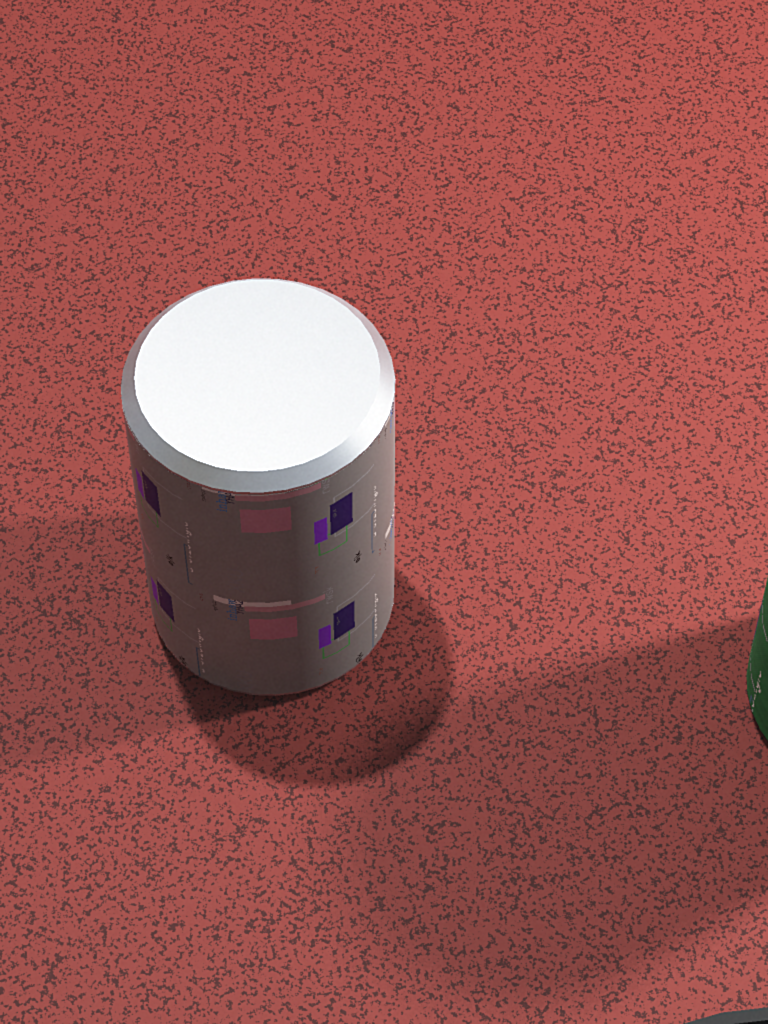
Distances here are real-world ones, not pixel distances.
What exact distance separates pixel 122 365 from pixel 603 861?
0.768 feet

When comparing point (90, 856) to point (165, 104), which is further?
point (165, 104)

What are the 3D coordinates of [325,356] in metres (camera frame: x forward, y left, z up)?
(0.655, 0.016, 0.042)

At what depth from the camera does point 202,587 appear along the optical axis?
67.6 cm

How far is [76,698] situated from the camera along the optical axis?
0.720 m

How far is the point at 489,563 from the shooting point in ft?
2.456

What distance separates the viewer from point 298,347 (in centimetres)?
65.6

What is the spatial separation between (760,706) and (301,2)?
1.118ft

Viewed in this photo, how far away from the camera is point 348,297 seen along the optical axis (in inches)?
31.94

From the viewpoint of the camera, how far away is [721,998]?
66.4 cm

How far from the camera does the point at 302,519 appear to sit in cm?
64.7

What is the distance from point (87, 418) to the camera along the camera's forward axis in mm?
782

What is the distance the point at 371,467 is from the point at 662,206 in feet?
0.750

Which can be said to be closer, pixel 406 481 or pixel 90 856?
pixel 90 856

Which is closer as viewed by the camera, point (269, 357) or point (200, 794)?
point (269, 357)

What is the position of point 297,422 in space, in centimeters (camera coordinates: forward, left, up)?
(64.2, 2.3, 2.4)

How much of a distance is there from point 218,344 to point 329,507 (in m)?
0.054

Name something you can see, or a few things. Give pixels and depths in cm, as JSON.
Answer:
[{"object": "can", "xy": [264, 482], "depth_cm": 63.3}]
